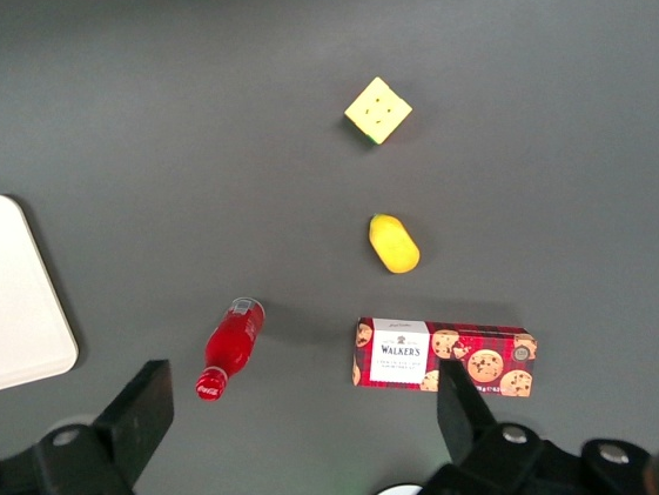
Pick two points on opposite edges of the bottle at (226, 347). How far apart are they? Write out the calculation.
Physical size ~ 5.0 cm
Edge pixels: (210, 339), (248, 359)
Size in the image = sqrt((248 - 210)**2 + (359 - 339)**2) = 43 px
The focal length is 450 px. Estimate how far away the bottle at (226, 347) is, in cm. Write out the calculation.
Distance from the camera = focal length * physical size / size in the image = 450 * 5.0 / 43 = 52.3 cm
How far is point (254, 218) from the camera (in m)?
0.612
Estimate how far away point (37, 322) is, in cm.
64.0
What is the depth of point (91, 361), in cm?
65.3
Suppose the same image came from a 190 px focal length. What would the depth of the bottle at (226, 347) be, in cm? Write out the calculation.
Distance from the camera = focal length * physical size / size in the image = 190 * 5.0 / 43 = 22.1 cm
